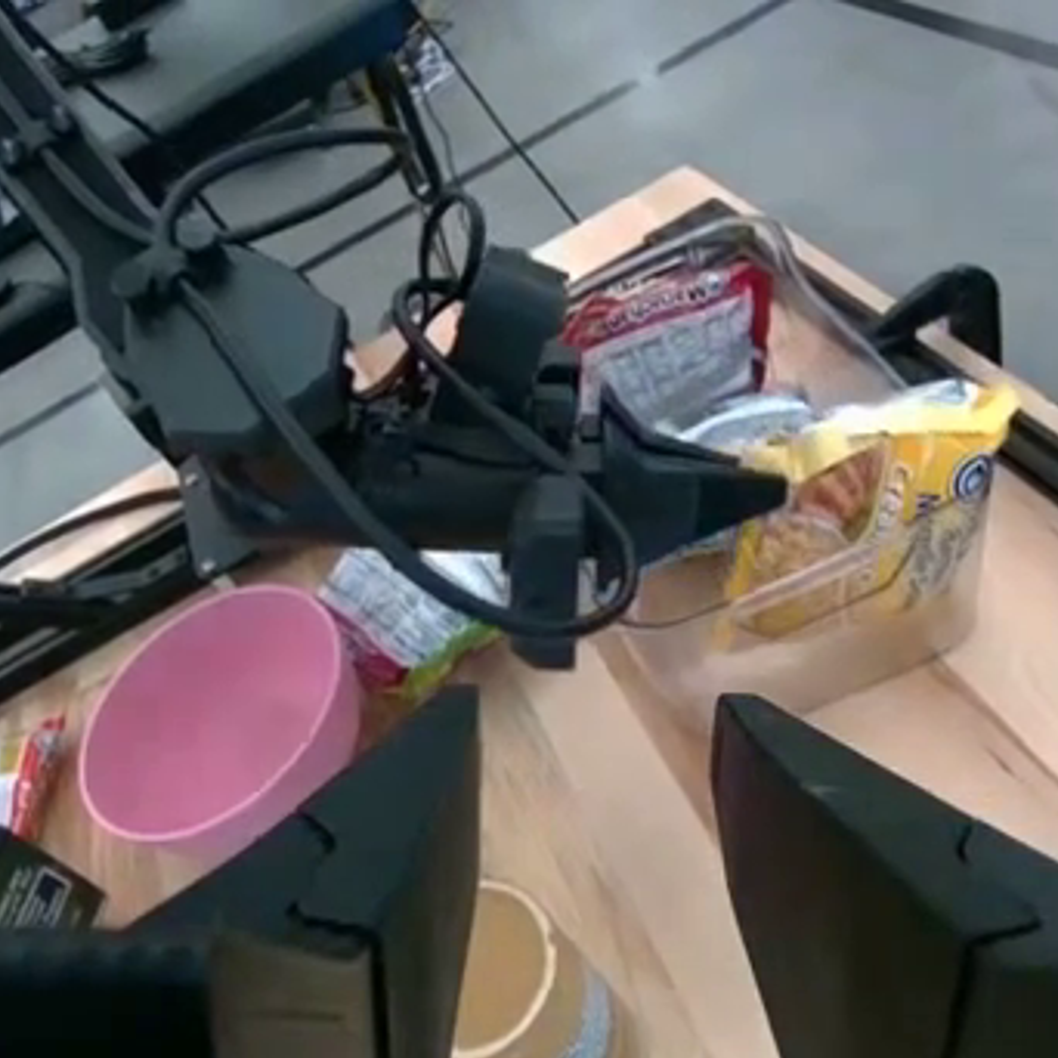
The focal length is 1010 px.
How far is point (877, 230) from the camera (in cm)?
205.4
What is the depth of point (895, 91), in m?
2.378
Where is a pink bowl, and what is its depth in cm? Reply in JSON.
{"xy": [221, 728], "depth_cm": 55.7}
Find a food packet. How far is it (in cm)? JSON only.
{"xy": [855, 555], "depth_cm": 38.5}
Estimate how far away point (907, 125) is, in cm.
227.1
